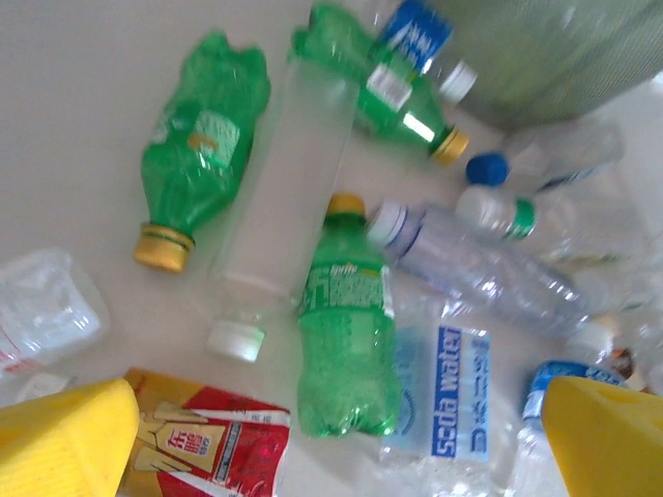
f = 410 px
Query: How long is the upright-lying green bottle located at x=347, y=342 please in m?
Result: 0.141
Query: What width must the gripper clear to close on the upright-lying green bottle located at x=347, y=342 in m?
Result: 0.058
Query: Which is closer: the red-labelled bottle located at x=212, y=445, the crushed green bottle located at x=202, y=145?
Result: red-labelled bottle
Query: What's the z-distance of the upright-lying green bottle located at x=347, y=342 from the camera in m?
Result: 0.236
